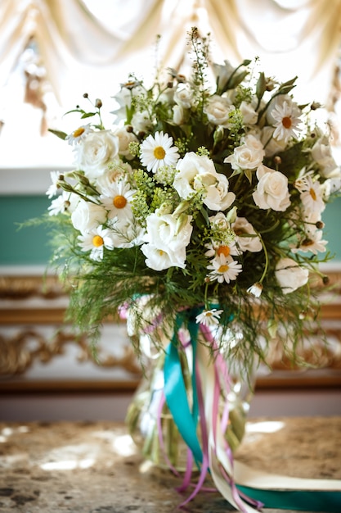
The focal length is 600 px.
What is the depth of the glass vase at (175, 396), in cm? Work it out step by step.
Opposite edges: (168, 344), (234, 452)
Actual size: about 23.4 cm
Size in the image = sqrt((234 - 168)^2 + (452 - 344)^2) = 127 px
Distance from the camera = focal length * actual size / size in the image = 600 * 23.4 / 127 = 110.6 cm
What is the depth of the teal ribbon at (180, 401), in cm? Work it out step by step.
Opposite edges: (192, 314), (198, 467)
Actual size: about 26.3 cm
Size in the image = sqrt((198 - 192)^2 + (467 - 314)^2) = 153 px
Distance from the camera = focal length * actual size / size in the image = 600 * 26.3 / 153 = 103.1 cm
